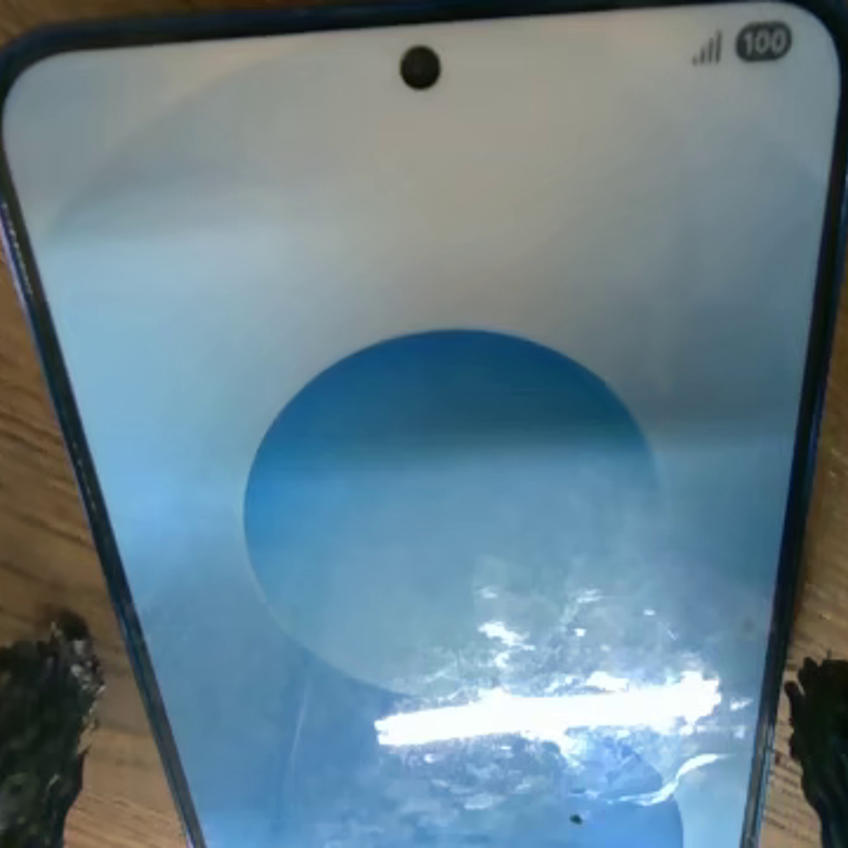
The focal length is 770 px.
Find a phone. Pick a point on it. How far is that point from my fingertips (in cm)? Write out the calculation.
Where the fingertips would meet: pixel (448, 696), depth ≈ 9.5 cm
Phone: pixel (425, 239), depth ≈ 7.2 cm
Ahead = object depth - fingertip depth = 7.2 - 9.5 = -2.3 cm
Right of the fingertips ≈ -0.2 cm
Down from the fingertips ≈ -5.1 cm
Total distance = sqrt(ahead^2 + right^2 + down^2) = sqrt((-2.3)^2 + (-0.2)^2 + (-5.1)^2) = 5.6 cm
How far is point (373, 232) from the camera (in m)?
0.072
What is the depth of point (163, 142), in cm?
6.9
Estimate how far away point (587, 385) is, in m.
0.079
